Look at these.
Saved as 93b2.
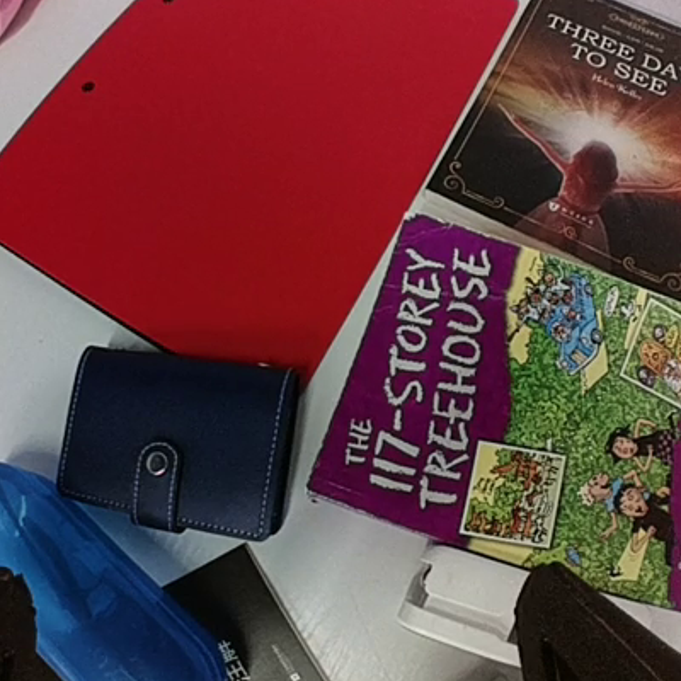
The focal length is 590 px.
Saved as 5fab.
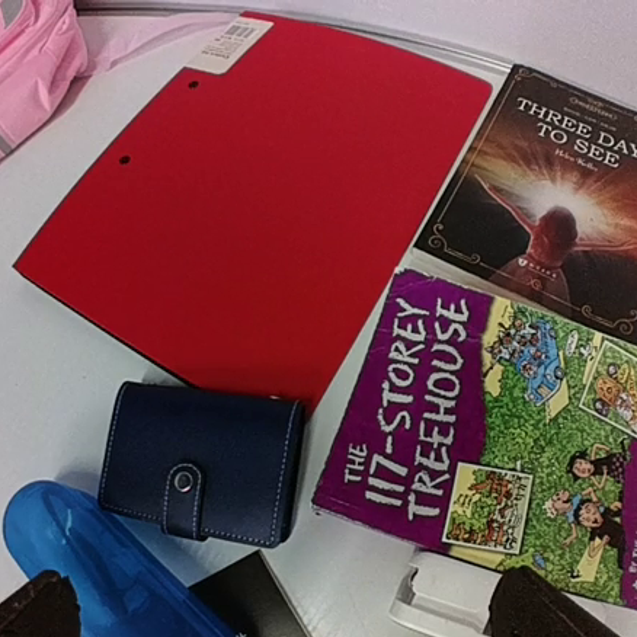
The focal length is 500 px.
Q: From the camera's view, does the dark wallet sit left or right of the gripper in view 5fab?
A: left
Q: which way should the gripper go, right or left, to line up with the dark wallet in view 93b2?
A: left
